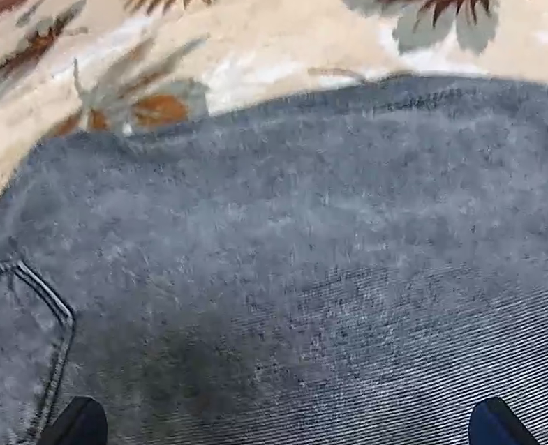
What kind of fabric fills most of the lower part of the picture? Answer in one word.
Denim
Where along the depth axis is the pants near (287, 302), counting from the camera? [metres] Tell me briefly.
0.162m from the camera.
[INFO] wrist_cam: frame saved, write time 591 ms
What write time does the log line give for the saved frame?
591 ms
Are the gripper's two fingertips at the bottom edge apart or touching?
The two fingertips are apart.
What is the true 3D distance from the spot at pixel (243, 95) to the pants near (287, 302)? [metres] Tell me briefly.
Best guess: 0.145m.
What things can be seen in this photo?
There is a grey denim garment, a cream cloth with a leaf and flower pattern, and two dark gripper tips.
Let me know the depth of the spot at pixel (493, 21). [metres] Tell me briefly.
0.254m.
